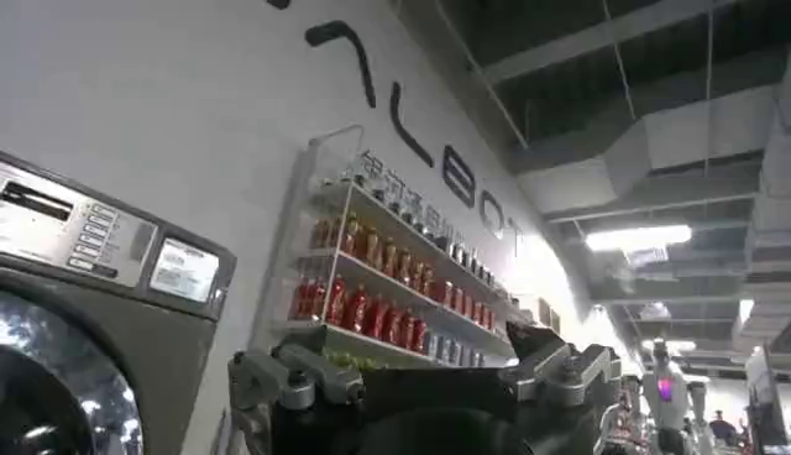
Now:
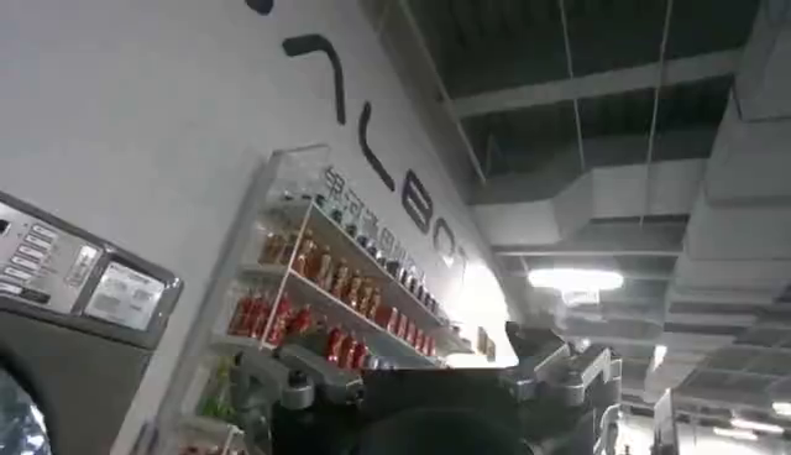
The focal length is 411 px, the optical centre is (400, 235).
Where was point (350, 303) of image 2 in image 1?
[403, 281]
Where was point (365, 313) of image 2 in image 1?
[419, 289]
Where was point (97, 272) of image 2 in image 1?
[155, 248]
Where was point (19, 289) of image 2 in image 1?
[90, 265]
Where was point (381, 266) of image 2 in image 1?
[429, 241]
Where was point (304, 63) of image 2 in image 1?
[327, 51]
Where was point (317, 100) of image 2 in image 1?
[345, 86]
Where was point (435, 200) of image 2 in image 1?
[477, 173]
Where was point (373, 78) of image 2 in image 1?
[399, 57]
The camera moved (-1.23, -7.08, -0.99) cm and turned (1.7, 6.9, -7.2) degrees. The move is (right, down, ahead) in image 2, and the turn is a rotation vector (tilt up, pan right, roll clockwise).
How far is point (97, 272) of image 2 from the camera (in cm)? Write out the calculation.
In image 1: (155, 248)
Lens distortion: small
Corrected for the turn = (155, 248) rotated by (-1.7, -6.9, 7.2) degrees = (82, 225)
Disparity in y = 225 - 272 = -47 px
Pixels from centre = 225 - 235 = -10 px
Depth = (focal length * move down - pixels from centre * move ahead) / disparity = (411 * (-7.08) - (-10) * (-0.99)) / (-47) = (-2909.88 - 9.9) / (-47) = -2919.78 / (-47) = 62.1 cm
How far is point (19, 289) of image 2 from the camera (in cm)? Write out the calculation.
In image 1: (90, 265)
Lens distortion: small
Corrected for the turn = (90, 265) rotated by (-1.7, -6.9, 7.2) degrees = (1, 234)
Disparity in y = 234 - 289 = -55 px
Pixels from centre = 234 - 235 = -1 px
Depth = (focal length * move down - pixels from centre * move ahead) / disparity = (411 * (-7.08) - (-1) * (-0.99)) / (-55) = (-2909.88 - 0.99) / (-55) = -2910.87 / (-55) = 52.9 cm
